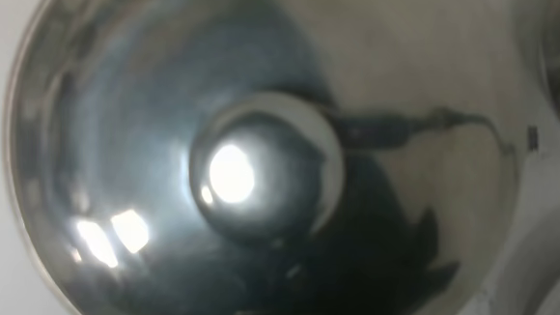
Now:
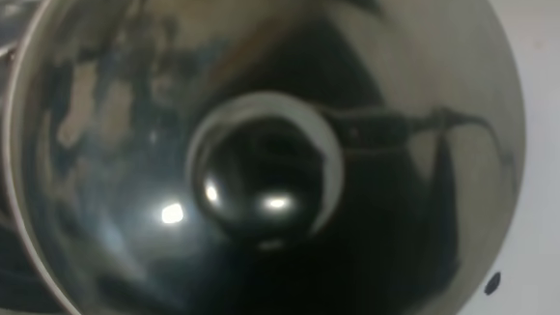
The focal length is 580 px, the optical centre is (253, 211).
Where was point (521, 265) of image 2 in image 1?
out of view
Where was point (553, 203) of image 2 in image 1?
out of view
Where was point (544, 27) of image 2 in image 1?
out of view
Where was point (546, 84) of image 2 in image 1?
out of view
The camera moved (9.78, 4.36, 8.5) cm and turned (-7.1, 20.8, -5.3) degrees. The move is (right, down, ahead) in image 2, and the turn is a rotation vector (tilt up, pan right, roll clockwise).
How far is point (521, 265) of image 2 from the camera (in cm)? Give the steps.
Same point in image 1: out of view, so can't triangulate
Depth ≈ 28.5 cm
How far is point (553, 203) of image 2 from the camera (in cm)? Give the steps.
Same point in image 1: out of view, so can't triangulate
Depth ≈ 28.2 cm
